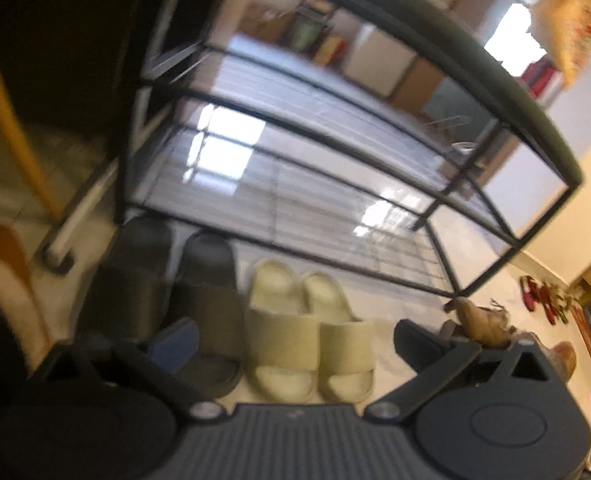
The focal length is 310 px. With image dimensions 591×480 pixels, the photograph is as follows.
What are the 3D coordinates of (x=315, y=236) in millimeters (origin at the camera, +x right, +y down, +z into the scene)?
(43, -8, 670)

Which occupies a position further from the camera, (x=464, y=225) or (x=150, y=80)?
(x=464, y=225)

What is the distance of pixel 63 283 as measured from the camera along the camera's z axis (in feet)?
1.123

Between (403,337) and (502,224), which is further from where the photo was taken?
(502,224)

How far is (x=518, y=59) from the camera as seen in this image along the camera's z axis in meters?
2.102

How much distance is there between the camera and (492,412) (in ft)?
0.161

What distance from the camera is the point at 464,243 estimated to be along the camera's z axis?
3.540ft

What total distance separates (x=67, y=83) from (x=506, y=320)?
102.0cm

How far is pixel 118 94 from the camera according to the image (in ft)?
1.457

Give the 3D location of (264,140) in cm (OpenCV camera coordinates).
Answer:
(-9.1, -29.9, 87.7)

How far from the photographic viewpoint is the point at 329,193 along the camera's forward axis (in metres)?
0.828

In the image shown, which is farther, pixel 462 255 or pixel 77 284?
pixel 462 255

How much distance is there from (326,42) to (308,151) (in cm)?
220.1

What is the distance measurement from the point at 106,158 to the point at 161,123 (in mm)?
144

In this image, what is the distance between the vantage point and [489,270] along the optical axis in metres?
0.611

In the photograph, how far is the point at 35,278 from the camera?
0.320 metres

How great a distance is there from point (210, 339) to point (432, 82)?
111.72 inches

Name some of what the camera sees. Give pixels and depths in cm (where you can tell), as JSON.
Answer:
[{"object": "tan shoe", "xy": [484, 319], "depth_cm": 52.2}, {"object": "yellow chair leg", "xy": [10, 114]}, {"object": "black metal shoe rack", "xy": [333, 143], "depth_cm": 38.4}]
